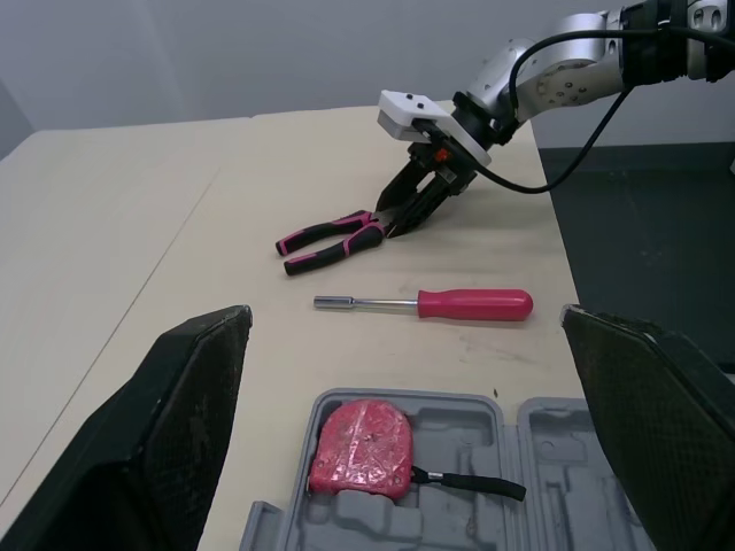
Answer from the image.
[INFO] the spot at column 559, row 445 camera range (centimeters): 26.0
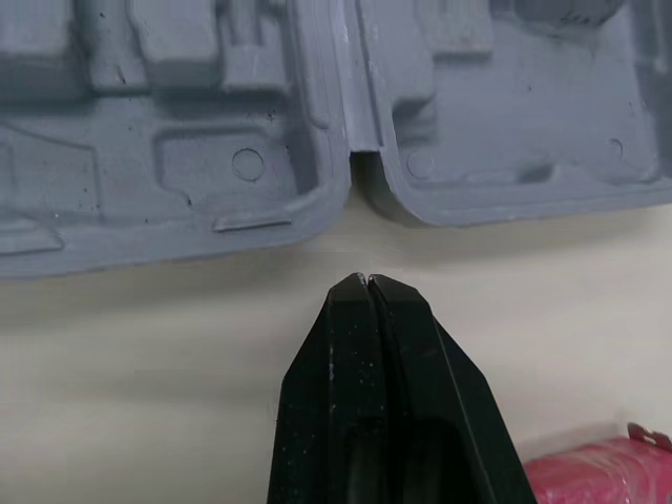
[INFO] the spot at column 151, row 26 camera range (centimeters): 9.0
